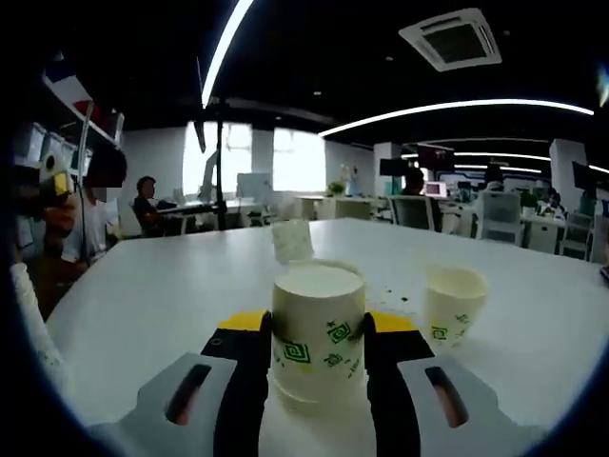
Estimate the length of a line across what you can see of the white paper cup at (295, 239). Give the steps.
Real size ≈ 8.8 cm
Edge pixels: (273, 243), (310, 238)
Apparent size = √((310 - 273)² + (243 - 238)²) = 37 px
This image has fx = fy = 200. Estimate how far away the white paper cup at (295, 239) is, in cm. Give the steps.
Depth = focal length × real size / apparent size = 200 × 8.8 / 37 = 47.6 cm
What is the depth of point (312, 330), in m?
0.087
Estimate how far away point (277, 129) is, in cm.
490.1
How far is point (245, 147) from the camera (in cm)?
449.7
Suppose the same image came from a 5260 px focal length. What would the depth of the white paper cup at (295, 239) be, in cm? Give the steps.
Depth = focal length × real size / apparent size = 5260 × 8.8 / 37 = 1251.0 cm
